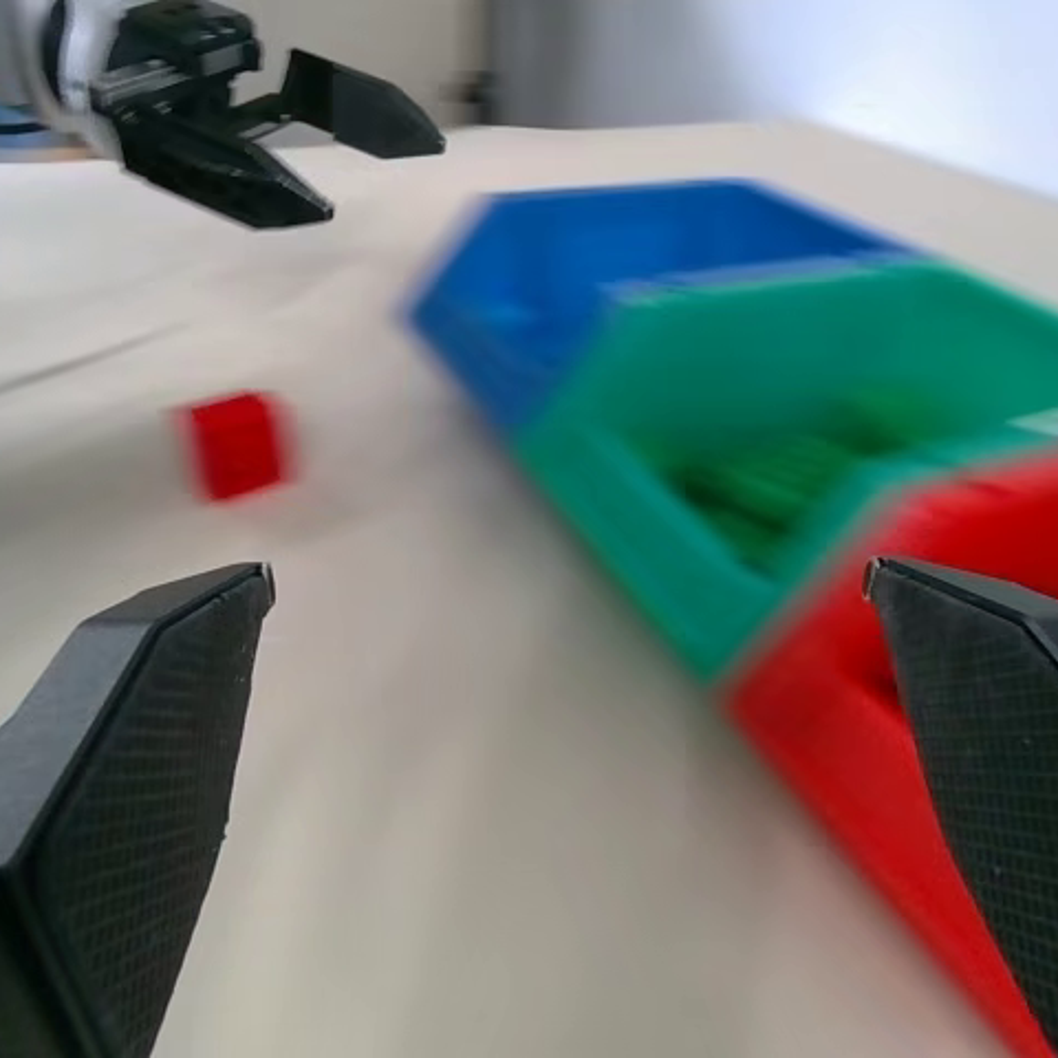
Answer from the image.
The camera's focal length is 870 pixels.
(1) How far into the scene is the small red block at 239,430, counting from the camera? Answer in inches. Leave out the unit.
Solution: 11.7
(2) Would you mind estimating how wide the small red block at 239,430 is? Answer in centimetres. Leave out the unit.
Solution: 3.2
